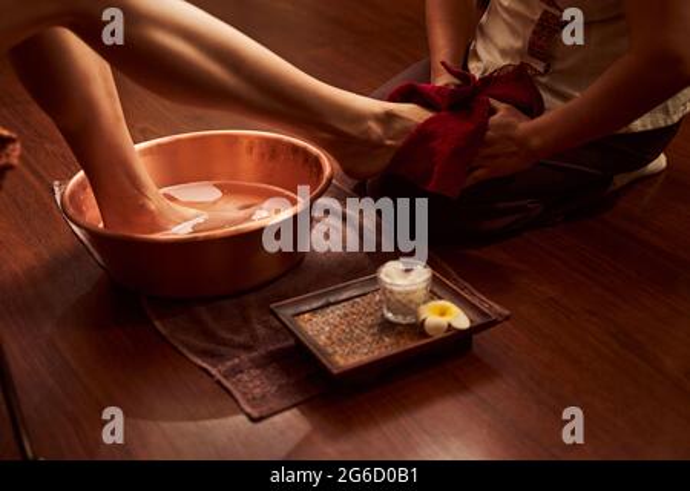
Between the wooden tray and the copper basin, the physically larger object is the copper basin.
From where the picture was taken, the red cloth is about 1.74 m away.
Looking through the camera, the copper basin is about 1.63 m away.
